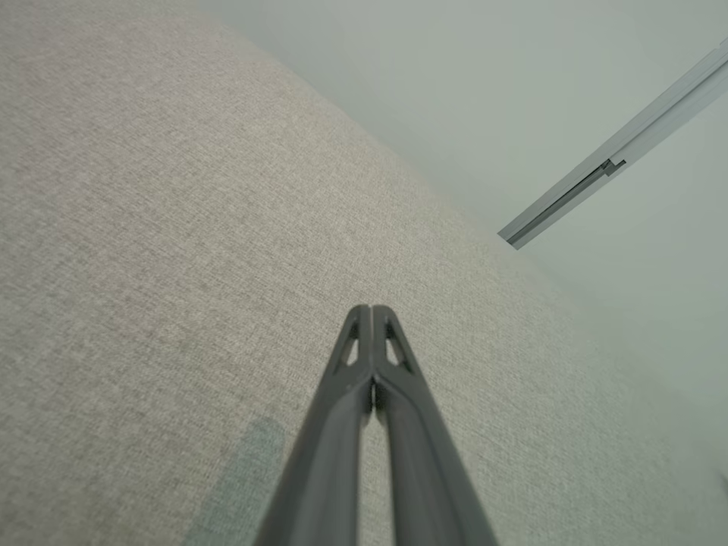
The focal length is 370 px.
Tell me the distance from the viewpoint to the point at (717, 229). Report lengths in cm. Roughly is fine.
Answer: 56 centimeters
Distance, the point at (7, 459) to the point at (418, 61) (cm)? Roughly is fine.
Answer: 59 centimeters
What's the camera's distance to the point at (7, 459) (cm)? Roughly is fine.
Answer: 10 centimeters
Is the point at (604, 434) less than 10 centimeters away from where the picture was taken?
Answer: No
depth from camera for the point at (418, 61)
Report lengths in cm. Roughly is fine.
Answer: 54 centimeters
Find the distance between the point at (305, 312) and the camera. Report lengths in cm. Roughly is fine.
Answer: 18 centimeters
